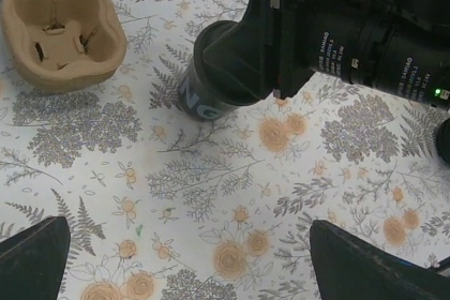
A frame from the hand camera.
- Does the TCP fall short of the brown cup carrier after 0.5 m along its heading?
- No
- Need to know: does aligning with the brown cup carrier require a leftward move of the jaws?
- Yes
